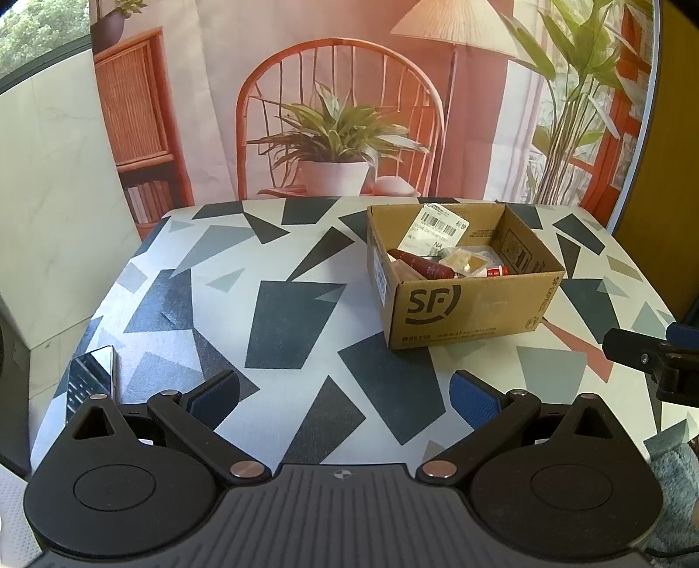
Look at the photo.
**Question:** The dark red bottle at (419, 264) is how far from the camera in inches? Tell me briefly.
**Answer:** Depth: 15.1 inches.

**Question:** How far is the shiny flat phone-like slab at (89, 375) from where the picture was taken in inches? Answer in a sentence.
**Answer:** It's roughly 12.4 inches from the lens.

**Question:** What is the distance between the camera and the point at (267, 125) in inches? Tell me briefly.
**Answer:** Roughly 22.3 inches.

**Question:** The point at (436, 237) is how far from the camera in inches? Answer in a sentence.
**Answer:** Its depth is about 17.0 inches.

**Question:** which one closer to camera, the point at (90, 187) or the point at (526, 165)? Answer in a sentence.
**Answer:** The point at (526, 165) is closest.

**Question:** Would you say the point at (600, 305) lies more than 30 inches from where the camera is? (Y/N)
**Answer:** N.

**Question:** Range to the point at (581, 292) in inches? Answer in a sentence.
**Answer:** It's about 16.8 inches away.

